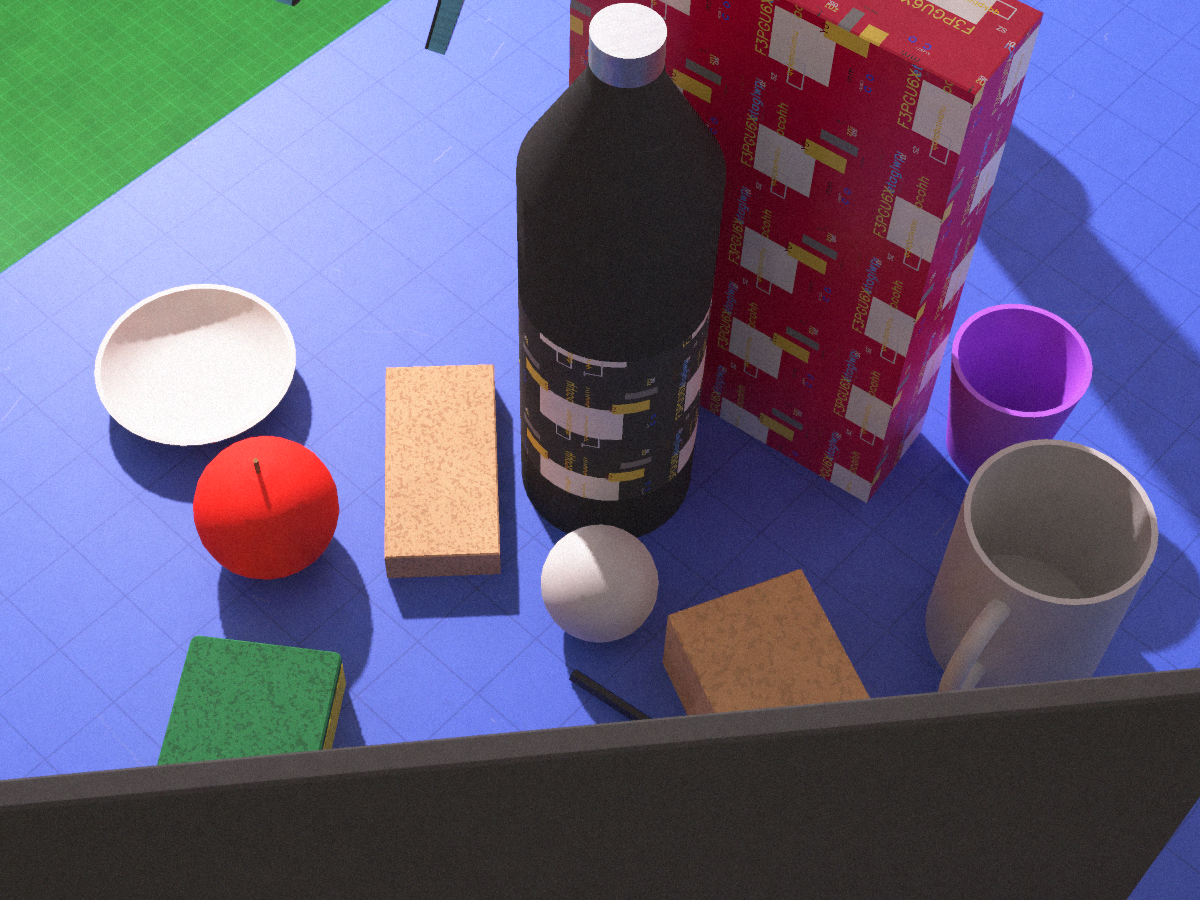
the depth at the mug at pixel column 1046, row 547 in mm?
Answer:
957 mm
How much larger is the depth of the box at pixel column 441, row 472 than that of the bottle at pixel column 615, row 284 in mm?
Answer:
171 mm
What's the depth to the ball at pixel column 599, row 583 in mm?
Answer:
900 mm
What's the spatial distance between the bottle at pixel column 615, row 284 and the mug at pixel column 1046, row 547 in mm?
Answer:
292 mm
Estimate the depth separation of pixel column 889, row 649 relative to pixel column 593, row 112. Use mm.
Answer:
188 mm
Report the depth value at pixel column 100, row 720. Use mm.
Answer:
913 mm
Less than 2000 mm from the camera: is that where pixel column 200, row 685 is? Return a boolean.
Answer:
true
In this picture, how far from the camera is pixel column 617, row 240 in mm?
Answer:
778 mm
